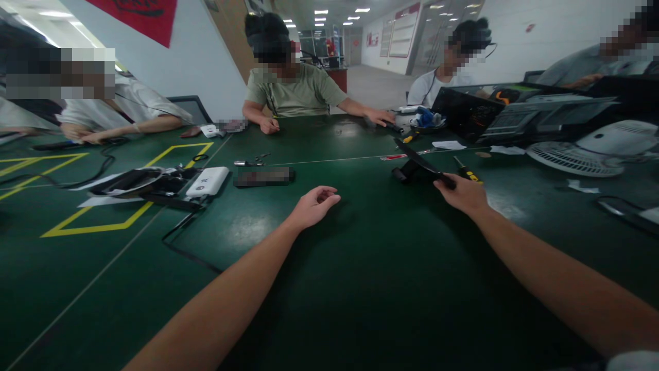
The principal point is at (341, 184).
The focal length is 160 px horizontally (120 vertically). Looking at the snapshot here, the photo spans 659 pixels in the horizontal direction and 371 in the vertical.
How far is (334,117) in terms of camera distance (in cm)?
100.4

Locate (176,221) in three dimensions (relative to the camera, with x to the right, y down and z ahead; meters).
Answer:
(-0.405, 0.120, 0.393)

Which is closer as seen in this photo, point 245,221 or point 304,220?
point 304,220

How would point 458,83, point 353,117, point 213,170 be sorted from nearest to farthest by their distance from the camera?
point 213,170, point 353,117, point 458,83

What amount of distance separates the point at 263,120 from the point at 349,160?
0.513m

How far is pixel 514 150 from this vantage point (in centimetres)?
61.0

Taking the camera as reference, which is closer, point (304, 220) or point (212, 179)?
point (304, 220)

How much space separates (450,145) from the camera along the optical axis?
2.155ft

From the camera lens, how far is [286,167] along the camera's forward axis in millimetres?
576

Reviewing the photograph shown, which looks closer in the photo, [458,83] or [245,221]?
[245,221]

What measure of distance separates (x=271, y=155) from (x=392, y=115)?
0.642m

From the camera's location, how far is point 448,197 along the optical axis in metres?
0.387

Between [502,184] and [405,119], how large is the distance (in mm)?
686

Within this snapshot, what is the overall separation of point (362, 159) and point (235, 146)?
23.22 inches

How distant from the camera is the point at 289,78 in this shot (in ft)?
2.840

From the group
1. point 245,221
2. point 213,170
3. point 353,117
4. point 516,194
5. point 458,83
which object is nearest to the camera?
point 245,221

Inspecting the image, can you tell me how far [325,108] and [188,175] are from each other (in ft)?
3.147

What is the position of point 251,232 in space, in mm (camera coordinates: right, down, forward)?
(-204, 145, 365)

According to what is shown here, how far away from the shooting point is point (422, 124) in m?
0.715

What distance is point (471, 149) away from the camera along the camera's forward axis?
632 millimetres

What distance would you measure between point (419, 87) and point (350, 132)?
2.997 ft

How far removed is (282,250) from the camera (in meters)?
0.286

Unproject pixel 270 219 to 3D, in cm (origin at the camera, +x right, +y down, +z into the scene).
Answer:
(-17.4, 11.2, 39.3)
